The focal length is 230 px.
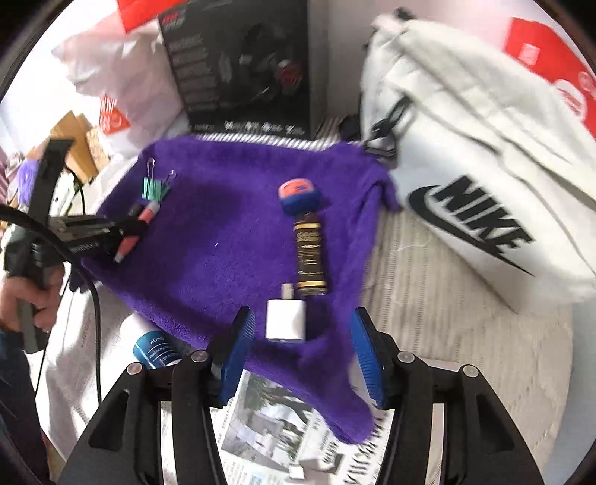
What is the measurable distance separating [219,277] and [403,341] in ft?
0.561

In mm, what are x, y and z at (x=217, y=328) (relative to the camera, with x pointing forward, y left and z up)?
(177, 73, -63)

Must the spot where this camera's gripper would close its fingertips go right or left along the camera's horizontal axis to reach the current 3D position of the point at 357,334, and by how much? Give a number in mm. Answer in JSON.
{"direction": "right", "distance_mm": 25}

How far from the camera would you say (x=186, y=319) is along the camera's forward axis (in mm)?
181

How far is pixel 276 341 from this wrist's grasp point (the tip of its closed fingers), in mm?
44

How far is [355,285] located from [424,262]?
0.095 meters

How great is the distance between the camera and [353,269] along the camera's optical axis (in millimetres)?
168

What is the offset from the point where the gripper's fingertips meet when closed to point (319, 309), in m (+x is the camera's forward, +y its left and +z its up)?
(0.053, -0.012, -0.009)

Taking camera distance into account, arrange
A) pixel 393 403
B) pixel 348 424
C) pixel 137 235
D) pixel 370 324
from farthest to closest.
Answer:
pixel 137 235 > pixel 348 424 > pixel 370 324 > pixel 393 403

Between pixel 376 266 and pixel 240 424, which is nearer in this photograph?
pixel 240 424

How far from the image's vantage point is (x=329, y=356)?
13.8 cm

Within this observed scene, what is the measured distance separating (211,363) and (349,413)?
102 millimetres

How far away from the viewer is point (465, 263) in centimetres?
20.1

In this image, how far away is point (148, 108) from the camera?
239 millimetres

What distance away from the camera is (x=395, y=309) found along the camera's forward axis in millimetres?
185

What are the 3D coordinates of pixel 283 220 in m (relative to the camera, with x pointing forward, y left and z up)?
(0.225, 0.019, 0.033)

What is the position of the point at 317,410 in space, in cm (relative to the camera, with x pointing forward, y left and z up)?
(14.3, -1.1, -11.8)

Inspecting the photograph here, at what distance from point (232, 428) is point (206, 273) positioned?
142 mm

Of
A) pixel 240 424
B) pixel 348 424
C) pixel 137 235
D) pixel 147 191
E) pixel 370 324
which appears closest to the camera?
pixel 370 324

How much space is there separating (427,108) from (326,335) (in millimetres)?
197

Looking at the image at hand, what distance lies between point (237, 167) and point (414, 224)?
214mm

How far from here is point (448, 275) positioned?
0.196 meters

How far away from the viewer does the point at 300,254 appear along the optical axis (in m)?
0.197

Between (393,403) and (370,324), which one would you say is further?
(370,324)

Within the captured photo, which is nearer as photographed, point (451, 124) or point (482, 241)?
point (451, 124)

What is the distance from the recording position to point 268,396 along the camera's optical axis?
6.08 inches

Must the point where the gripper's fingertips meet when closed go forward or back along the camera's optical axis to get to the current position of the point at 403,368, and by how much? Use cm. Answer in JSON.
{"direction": "back", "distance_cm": 6.0}
